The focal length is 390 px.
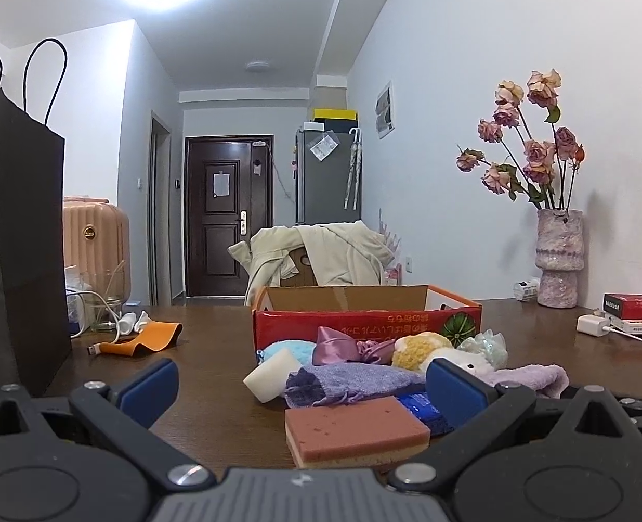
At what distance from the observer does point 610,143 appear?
2.316 feet

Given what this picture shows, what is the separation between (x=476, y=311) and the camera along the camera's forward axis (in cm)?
53.2

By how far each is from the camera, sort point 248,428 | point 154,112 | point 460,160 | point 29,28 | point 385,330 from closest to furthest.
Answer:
point 248,428 < point 385,330 < point 460,160 < point 29,28 < point 154,112

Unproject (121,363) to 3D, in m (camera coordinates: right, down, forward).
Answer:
(-0.275, 0.141, 0.475)

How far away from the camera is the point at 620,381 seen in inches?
14.75

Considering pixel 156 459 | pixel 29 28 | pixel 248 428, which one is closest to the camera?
pixel 156 459

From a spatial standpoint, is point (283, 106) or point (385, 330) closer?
point (385, 330)

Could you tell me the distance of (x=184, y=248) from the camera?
4.891m

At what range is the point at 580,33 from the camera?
710 mm

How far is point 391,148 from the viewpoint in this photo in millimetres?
2482

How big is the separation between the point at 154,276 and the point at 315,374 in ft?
12.918

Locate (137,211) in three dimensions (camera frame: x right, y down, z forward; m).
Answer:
(-1.650, -0.456, 3.210)

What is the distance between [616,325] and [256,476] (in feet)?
2.639

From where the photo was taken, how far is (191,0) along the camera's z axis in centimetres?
241.6

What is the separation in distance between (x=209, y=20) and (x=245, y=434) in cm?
342.8

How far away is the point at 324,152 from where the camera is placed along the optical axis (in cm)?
332.1

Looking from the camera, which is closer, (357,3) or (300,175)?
(357,3)

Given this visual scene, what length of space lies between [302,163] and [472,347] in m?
3.059

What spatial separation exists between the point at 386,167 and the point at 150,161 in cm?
247.7

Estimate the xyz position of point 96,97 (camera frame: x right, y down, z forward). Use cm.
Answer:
(-179.8, -133.6, 256.5)

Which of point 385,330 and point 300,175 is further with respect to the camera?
point 300,175

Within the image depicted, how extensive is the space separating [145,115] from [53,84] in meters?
0.988

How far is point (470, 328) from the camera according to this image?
532 millimetres
